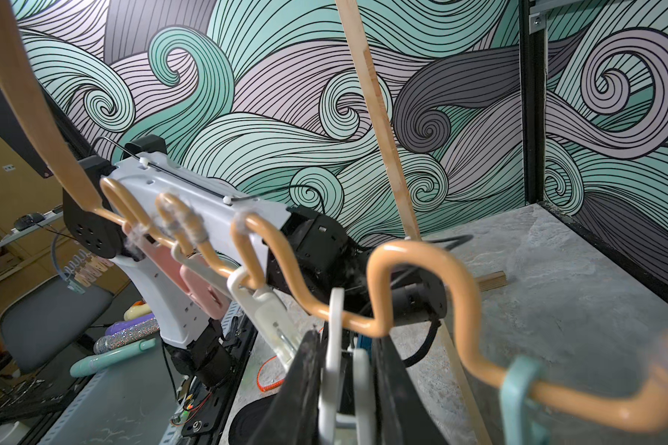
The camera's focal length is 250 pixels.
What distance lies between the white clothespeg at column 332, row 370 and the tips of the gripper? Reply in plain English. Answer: Something like 1.4 centimeters.
